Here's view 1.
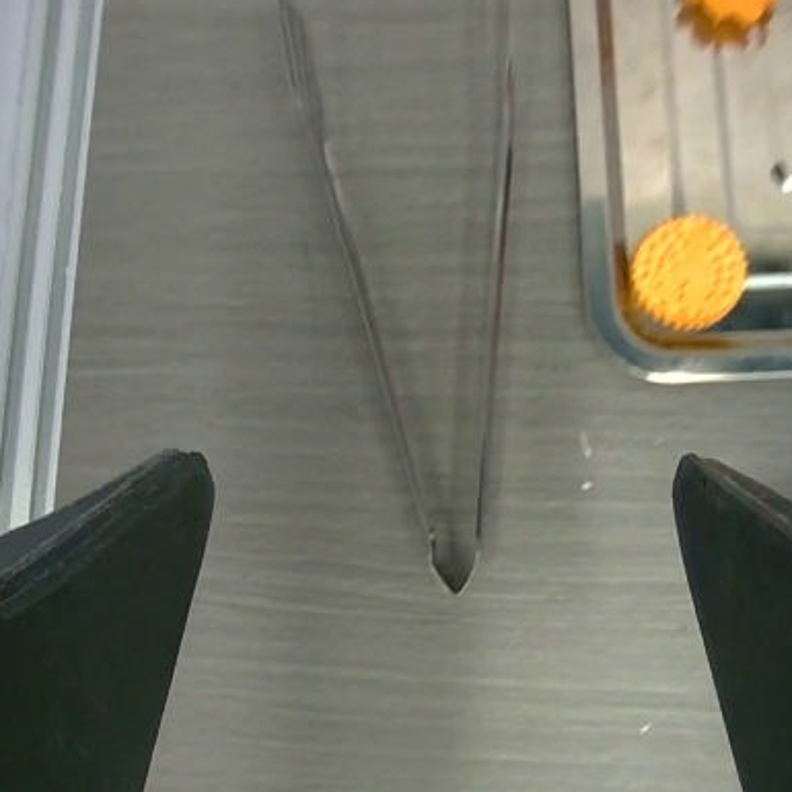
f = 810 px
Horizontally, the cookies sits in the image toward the right.
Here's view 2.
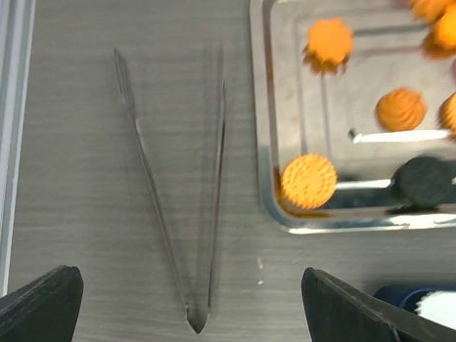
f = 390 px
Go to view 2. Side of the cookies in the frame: right.
